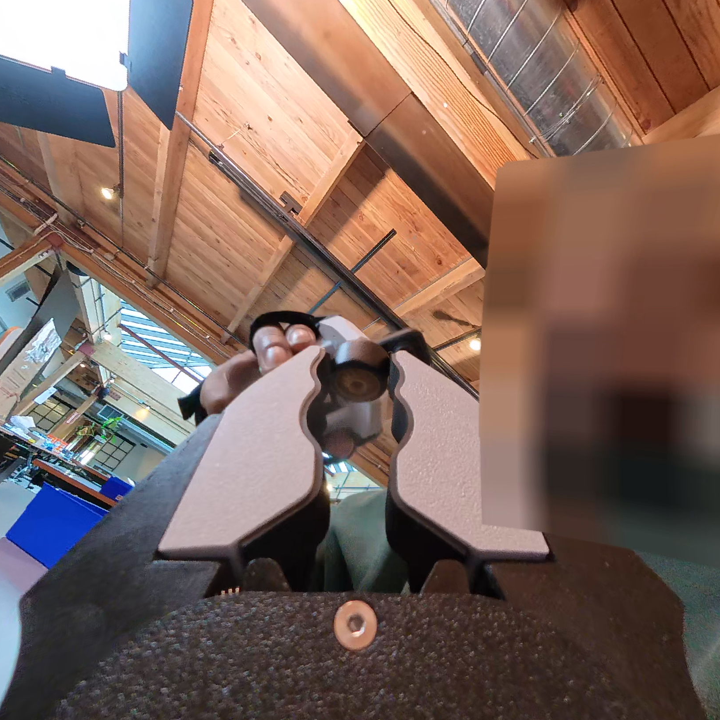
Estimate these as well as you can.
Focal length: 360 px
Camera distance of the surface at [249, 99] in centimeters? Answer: 280.3 centimeters.
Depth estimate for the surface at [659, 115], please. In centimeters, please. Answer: 190.4 centimeters.
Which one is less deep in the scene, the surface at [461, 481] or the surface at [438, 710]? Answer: The surface at [438, 710].
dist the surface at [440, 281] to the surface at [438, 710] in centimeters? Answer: 318.0 centimeters.
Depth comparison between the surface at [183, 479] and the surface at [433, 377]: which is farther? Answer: The surface at [433, 377].
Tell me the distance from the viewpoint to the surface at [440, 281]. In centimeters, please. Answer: 306.8 centimeters.
